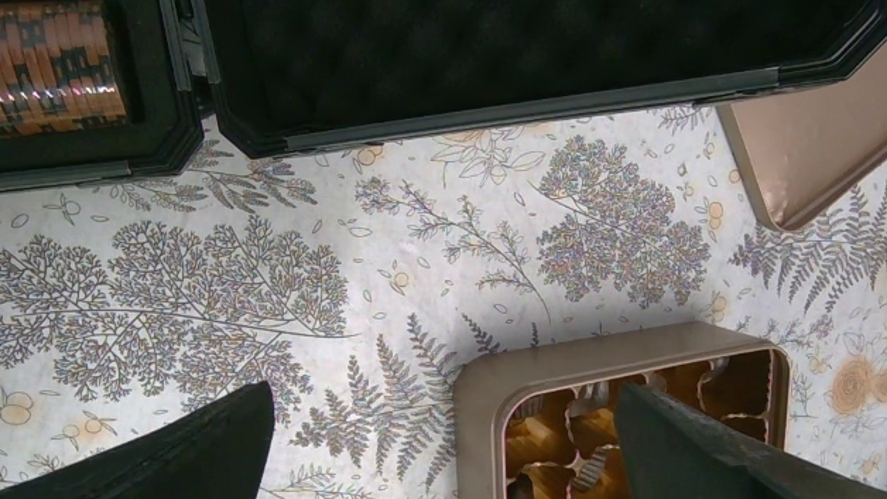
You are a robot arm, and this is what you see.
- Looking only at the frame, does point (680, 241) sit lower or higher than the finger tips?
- Higher.
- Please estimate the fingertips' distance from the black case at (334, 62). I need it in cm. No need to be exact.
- 14 cm.
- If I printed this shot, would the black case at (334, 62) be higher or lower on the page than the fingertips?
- Higher.
